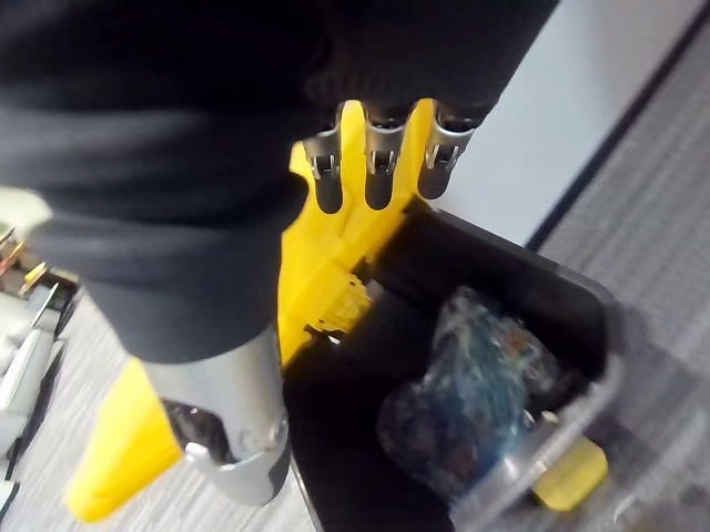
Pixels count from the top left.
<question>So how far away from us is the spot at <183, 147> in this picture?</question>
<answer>Its depth is about 3.9 cm.</answer>
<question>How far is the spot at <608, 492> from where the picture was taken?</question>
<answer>It's roughly 48.5 cm from the lens.</answer>
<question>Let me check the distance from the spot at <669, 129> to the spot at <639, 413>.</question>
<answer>approx 55.5 cm</answer>
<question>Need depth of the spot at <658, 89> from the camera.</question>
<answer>69.3 cm or so.</answer>
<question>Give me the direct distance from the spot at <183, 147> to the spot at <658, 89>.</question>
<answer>Somewhere around 101.9 cm.</answer>
